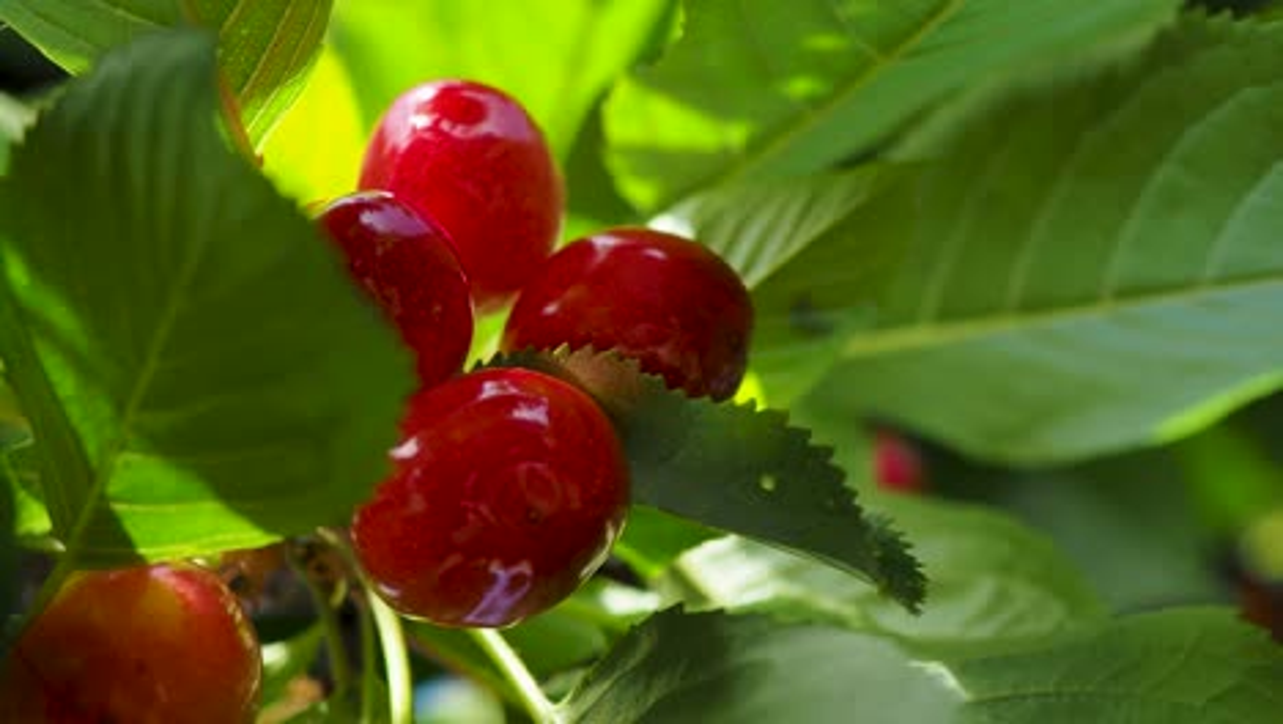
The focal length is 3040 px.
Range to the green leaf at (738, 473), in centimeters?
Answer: Around 24.2 centimeters.
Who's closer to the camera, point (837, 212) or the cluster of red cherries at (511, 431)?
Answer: I'd say the cluster of red cherries at (511, 431).
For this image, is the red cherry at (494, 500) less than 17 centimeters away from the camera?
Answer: No.
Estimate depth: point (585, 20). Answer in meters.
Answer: It's 0.340 meters away.
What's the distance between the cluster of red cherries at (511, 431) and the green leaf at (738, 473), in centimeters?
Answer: I'd say 1.9 centimeters.
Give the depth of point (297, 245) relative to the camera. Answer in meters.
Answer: Around 0.206 meters.
